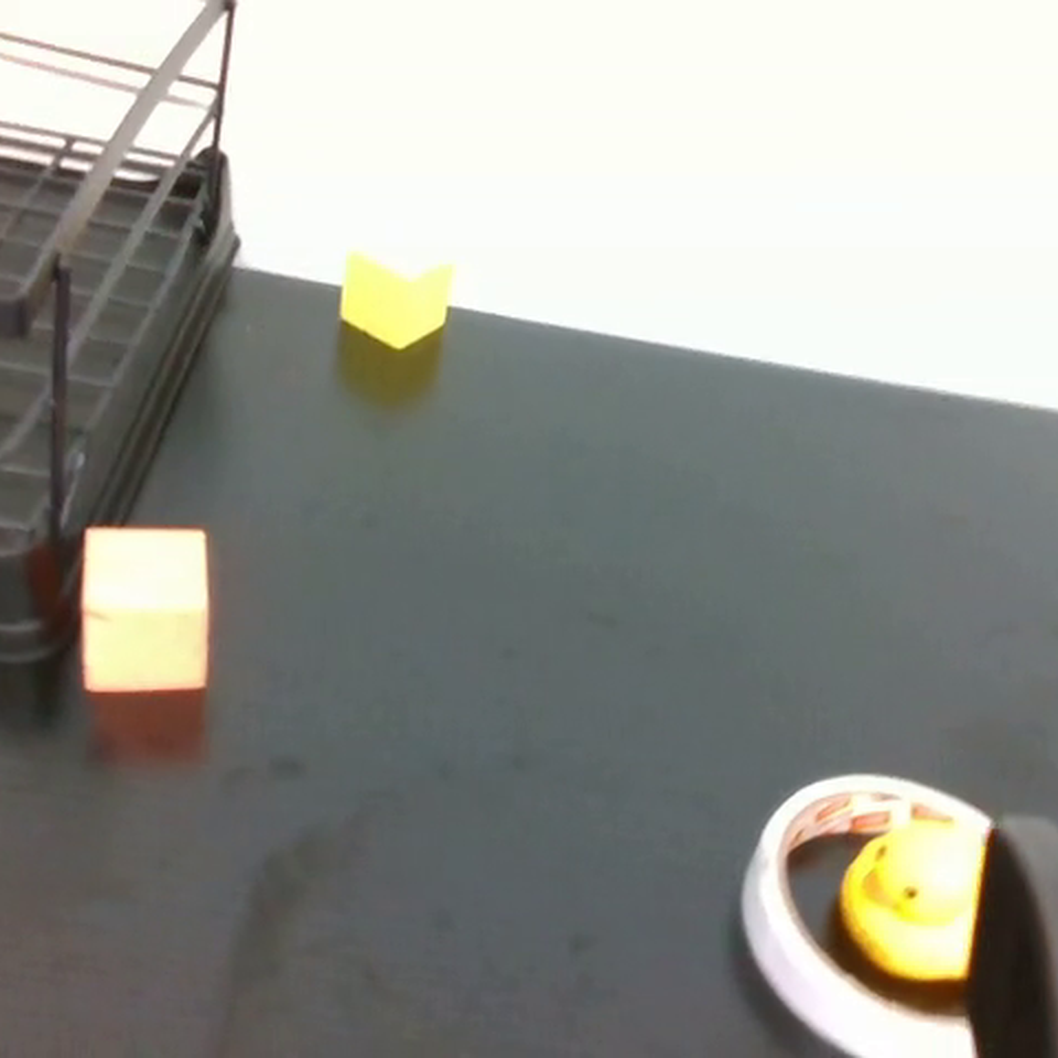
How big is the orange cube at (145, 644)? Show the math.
Real size: about 7.1 cm
Edge pixels: (145, 527), (145, 754)
Apparent size = 754 - 527 = 227 px
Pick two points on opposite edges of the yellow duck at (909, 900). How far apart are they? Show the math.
Real size: about 4.4 cm
Edge pixels: (898, 978), (920, 823)
Apparent size = sqrt((920 - 898)^2 + (978 - 823)^2) = 157 px
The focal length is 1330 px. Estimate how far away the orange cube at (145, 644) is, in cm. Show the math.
Distance = focal length * real size / apparent size = 1330 * 7.1 / 227 = 41.6 cm
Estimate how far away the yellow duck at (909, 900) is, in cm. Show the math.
Distance = focal length * real size / apparent size = 1330 * 4.4 / 157 = 37.3 cm
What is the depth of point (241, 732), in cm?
41.9
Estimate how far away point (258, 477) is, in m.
0.512
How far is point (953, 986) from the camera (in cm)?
38.7
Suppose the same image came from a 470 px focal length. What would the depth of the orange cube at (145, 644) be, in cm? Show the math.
Distance = focal length * real size / apparent size = 470 * 7.1 / 227 = 14.7 cm
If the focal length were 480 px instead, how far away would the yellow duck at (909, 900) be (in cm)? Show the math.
Distance = focal length * real size / apparent size = 480 * 4.4 / 157 = 13.5 cm
